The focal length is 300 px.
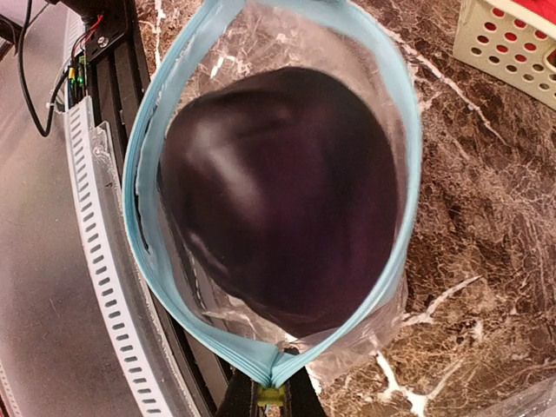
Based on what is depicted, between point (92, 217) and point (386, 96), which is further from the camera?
point (92, 217)

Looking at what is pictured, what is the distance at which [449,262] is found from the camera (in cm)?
17.1

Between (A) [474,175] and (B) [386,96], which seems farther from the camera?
(B) [386,96]

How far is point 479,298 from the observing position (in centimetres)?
16.1

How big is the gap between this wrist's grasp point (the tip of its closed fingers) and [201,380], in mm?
157

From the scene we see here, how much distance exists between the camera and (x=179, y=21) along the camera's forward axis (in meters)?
0.25

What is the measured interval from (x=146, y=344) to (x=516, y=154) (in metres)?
0.33

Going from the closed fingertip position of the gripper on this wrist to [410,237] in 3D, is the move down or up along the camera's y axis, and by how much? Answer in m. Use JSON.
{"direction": "up", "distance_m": 0.033}

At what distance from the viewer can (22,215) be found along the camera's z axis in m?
0.30

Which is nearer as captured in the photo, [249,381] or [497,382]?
[249,381]

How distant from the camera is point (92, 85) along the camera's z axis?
0.28 metres

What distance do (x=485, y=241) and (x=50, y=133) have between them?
17.82 inches

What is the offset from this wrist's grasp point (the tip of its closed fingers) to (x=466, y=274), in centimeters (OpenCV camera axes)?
(13.1, -0.8, 7.2)

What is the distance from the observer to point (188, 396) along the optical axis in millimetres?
210

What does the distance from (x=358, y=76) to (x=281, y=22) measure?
0.284 feet

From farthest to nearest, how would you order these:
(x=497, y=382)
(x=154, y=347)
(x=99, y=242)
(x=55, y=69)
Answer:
(x=55, y=69)
(x=99, y=242)
(x=154, y=347)
(x=497, y=382)

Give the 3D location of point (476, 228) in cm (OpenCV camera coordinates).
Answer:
(13.9, 1.3, 16.7)

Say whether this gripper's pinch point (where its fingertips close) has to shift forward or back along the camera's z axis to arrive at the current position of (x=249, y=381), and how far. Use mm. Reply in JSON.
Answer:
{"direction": "back", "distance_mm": 22}

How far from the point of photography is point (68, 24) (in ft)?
1.06

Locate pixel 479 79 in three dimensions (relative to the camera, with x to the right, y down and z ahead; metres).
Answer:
(0.158, -0.098, 0.172)

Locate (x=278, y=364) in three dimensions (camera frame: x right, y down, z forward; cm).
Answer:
(0.2, 4.5, 7.9)

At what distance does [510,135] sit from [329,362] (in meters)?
0.21

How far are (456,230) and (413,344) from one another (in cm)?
8.2

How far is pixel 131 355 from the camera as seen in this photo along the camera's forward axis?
0.749 feet

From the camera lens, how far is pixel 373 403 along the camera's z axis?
0.17 metres

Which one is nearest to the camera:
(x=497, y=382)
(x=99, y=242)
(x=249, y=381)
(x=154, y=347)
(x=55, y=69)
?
(x=249, y=381)

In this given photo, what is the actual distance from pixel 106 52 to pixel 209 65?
154 millimetres
